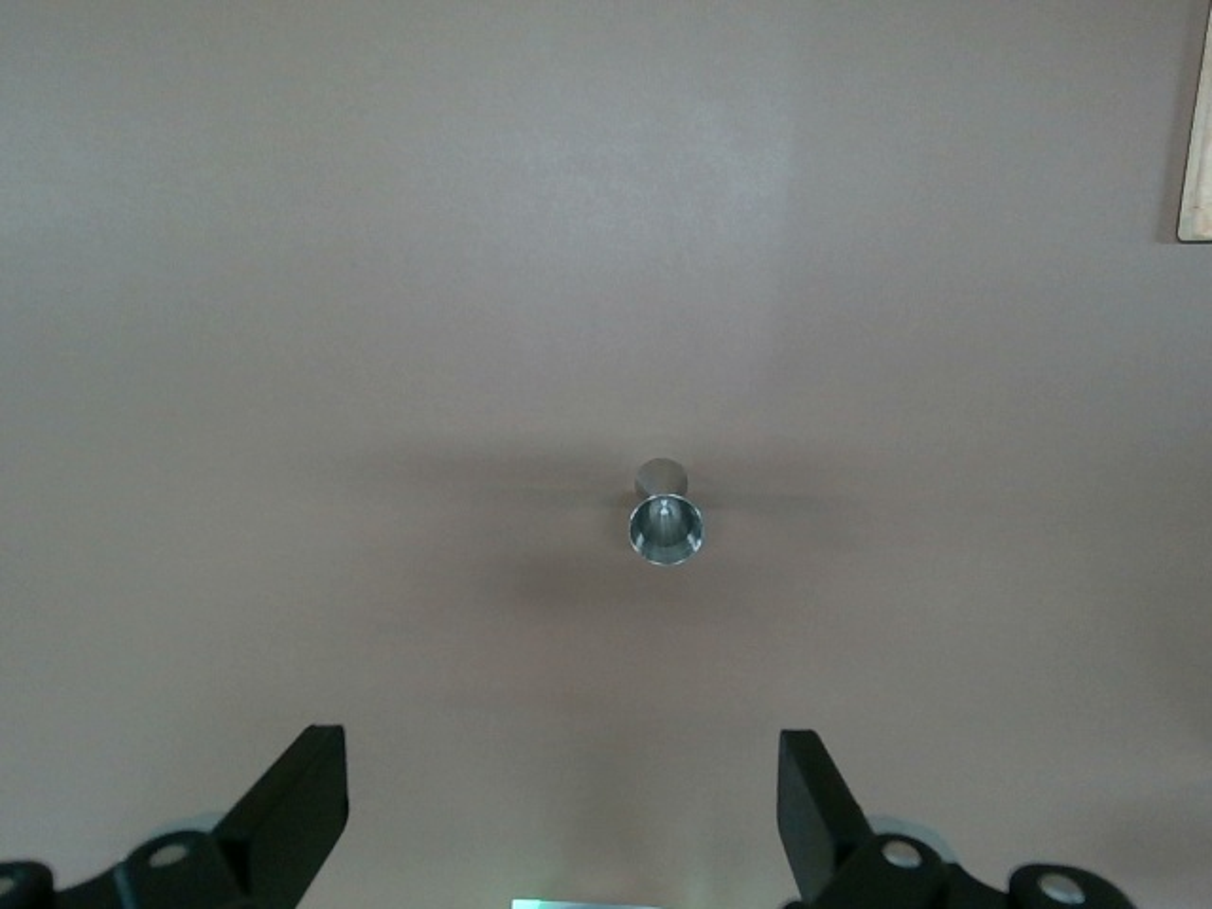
Check whether the width of the small silver jigger seen at x=667, y=521 is under 0.03 m. Format: JSON
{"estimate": false}
Let me know the depth of the small silver jigger seen at x=667, y=521. Measure in metres. Format: JSON
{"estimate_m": 0.510}
